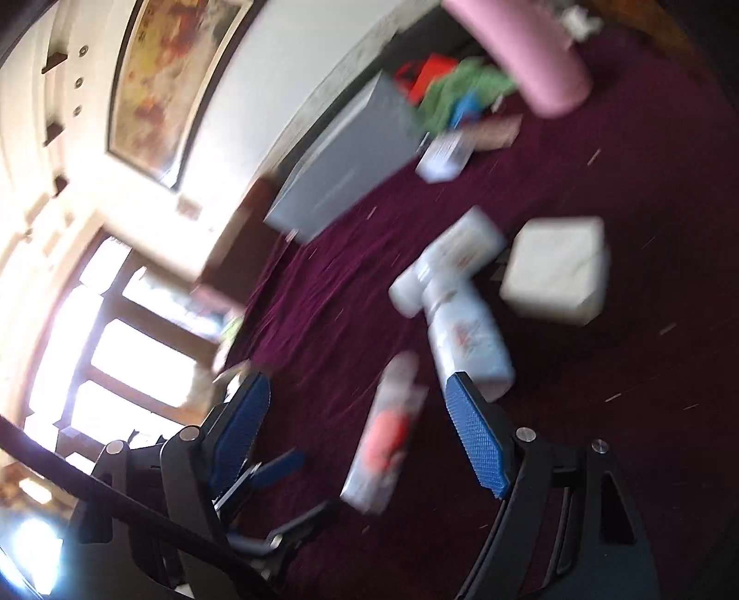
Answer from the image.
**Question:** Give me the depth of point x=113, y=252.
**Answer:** 238cm

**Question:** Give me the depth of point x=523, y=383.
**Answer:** 12cm

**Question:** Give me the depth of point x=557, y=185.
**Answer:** 14cm

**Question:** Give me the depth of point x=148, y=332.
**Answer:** 257cm

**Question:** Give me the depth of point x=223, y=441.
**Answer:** 7cm

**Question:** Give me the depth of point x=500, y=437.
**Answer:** 7cm

